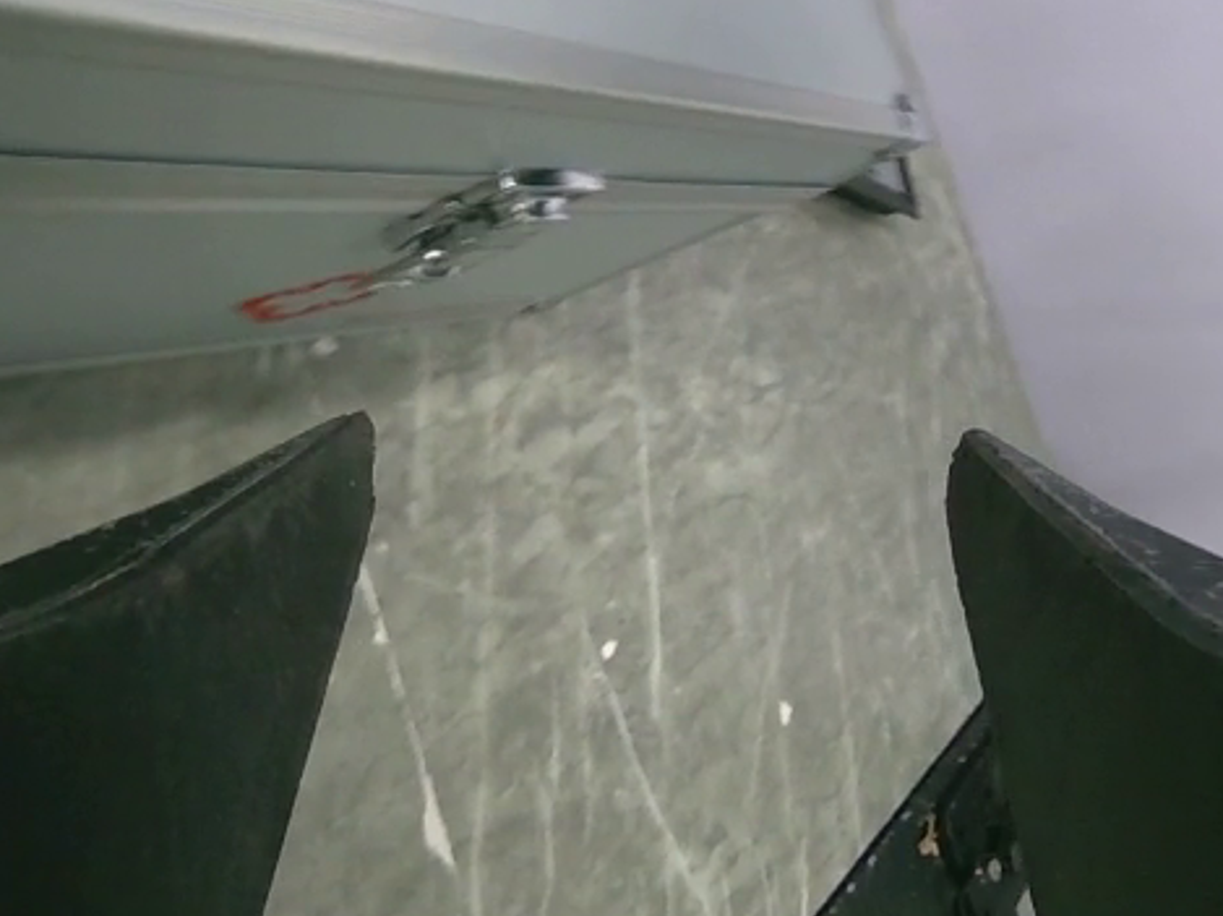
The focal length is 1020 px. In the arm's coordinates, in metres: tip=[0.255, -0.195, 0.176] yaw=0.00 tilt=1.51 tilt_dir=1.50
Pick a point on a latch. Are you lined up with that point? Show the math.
Latch: pixel (496, 215)
Spot straight below the gripper: (132, 639)
Offset right in the picture ≈ -0.009 m (measured in the arm's xy plane; from this camera angle, the point appears right of the landing spot)
Offset up in the picture ≈ 0.057 m
Picture right, in the arm's axes = (cos(yaw), sin(yaw)) = (cos(0.00), sin(0.00)) = (1.000, 0.000)
Picture up, in the arm's axes = (-sin(yaw), cos(yaw)) = (0.000, 1.000)
Move = offset right × picture right + offset up × picture up = -0.009 × (1.000, 0.000) + 0.057 × (0.000, 1.000) = (-0.009, 0.057) m
Goal = tip + move = (0.255, -0.195) + (-0.009, 0.057) = (0.246, -0.138) m
Length of the move = √((-0.009)² + 0.057²) = 0.058 m
Lined up (within 0.02 m)? 0.058 ≥ 0.02, so no
